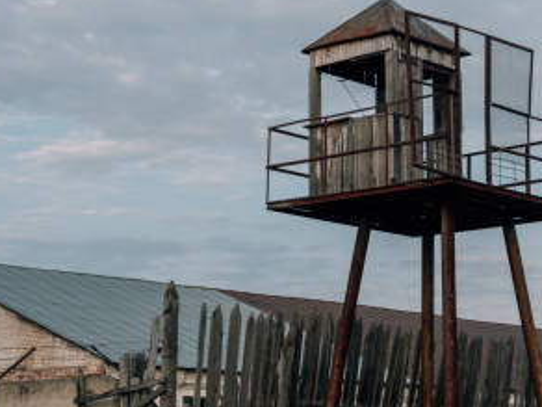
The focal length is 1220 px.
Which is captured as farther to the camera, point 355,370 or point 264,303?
point 264,303

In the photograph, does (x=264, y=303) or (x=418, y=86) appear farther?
(x=264, y=303)

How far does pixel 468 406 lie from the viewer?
15111 mm

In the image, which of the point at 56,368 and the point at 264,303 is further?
the point at 264,303

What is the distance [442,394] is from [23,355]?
12.3 metres

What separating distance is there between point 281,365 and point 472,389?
125 inches

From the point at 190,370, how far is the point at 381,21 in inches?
473

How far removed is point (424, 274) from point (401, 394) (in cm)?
193

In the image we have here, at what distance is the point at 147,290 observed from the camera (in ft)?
101

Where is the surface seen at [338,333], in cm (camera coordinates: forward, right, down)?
(1349, 75, 144)

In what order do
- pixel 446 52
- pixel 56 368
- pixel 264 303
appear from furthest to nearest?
pixel 264 303 > pixel 56 368 > pixel 446 52

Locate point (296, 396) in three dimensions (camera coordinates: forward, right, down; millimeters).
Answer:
(13368, 274, 2117)

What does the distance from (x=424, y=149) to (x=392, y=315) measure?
93.8 ft

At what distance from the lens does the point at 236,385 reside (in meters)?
13.1

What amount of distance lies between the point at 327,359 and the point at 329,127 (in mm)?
3078

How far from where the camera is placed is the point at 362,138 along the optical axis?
48.8 ft

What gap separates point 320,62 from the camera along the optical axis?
15479 millimetres

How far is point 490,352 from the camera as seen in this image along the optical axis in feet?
50.3

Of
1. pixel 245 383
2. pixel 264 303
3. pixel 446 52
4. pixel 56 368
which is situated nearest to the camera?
pixel 245 383

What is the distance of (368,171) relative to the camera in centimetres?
1472

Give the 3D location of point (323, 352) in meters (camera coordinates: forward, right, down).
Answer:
(13.75, 0.60, 1.67)

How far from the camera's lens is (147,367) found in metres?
14.5

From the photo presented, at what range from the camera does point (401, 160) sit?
572 inches
